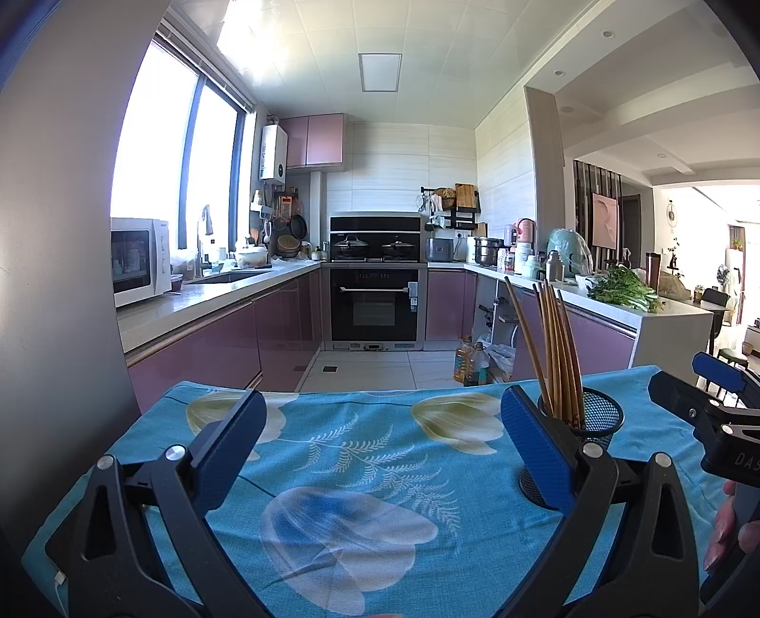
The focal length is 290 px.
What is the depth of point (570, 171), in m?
2.820
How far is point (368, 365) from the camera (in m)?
2.306
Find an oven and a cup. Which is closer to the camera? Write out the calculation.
Oven: pixel (375, 304), depth: about 252.4 cm
Cup: pixel (594, 419), depth: about 22.2 cm
Compare the depths: 22.2 < 252.4
Closer: cup
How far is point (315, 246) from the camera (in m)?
2.865
